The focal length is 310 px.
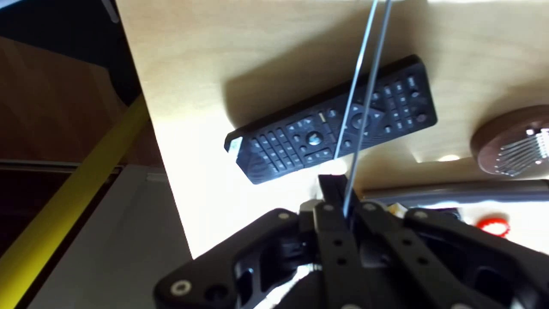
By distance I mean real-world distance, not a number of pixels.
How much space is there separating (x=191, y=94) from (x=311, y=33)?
4.31 inches

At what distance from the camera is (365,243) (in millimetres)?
118

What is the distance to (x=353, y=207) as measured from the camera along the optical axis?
134 millimetres

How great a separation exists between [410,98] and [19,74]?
1433 millimetres

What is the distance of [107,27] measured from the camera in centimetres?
99.2

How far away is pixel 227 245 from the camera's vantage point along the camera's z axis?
10.4 centimetres

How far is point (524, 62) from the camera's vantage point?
0.23m

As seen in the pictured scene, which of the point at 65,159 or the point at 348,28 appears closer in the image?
the point at 348,28

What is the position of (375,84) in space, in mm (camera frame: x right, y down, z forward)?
(67, -49, 212)

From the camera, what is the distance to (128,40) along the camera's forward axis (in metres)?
0.24

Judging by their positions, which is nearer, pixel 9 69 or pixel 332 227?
pixel 332 227

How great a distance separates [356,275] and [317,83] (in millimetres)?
188

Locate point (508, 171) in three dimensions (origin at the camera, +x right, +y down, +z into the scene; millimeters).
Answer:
(188, 12, 257)

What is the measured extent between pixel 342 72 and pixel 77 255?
114.4 centimetres

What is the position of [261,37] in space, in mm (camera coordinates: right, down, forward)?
(-11, -86, 228)

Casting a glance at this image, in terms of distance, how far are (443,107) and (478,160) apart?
0.172ft

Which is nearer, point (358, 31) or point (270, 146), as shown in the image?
point (358, 31)

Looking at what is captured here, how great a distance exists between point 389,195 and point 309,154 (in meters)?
0.11

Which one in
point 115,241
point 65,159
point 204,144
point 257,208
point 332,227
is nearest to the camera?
point 332,227

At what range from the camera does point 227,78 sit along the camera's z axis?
9.90 inches

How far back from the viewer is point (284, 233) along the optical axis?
0.11 m

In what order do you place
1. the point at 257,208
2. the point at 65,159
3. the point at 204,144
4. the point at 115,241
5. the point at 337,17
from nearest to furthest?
the point at 337,17, the point at 204,144, the point at 257,208, the point at 115,241, the point at 65,159

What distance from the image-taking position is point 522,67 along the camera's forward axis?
227 millimetres
